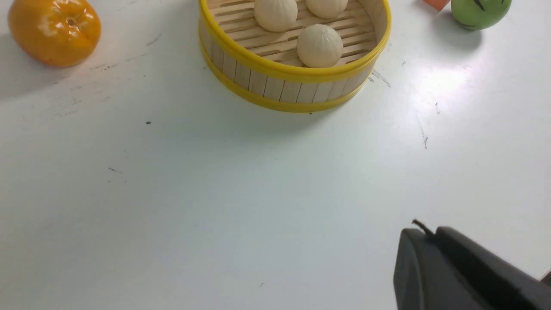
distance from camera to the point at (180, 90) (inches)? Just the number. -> 17.0
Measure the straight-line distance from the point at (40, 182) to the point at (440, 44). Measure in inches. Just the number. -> 20.1
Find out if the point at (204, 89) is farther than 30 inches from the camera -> no
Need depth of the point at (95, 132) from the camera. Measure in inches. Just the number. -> 15.3
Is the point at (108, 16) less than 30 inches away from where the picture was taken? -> yes
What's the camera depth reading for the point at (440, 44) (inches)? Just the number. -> 21.3
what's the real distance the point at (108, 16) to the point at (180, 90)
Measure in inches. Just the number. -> 5.4
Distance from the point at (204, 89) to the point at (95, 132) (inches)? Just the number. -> 4.8
